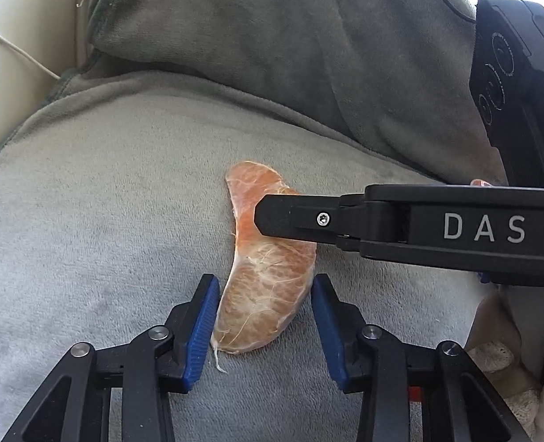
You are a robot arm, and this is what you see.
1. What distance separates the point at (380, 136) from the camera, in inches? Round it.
10
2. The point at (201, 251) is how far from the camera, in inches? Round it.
5
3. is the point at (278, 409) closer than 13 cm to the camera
yes
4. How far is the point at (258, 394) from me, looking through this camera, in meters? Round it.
0.10
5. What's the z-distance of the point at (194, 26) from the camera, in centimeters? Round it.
16
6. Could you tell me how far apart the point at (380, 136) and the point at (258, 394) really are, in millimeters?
240
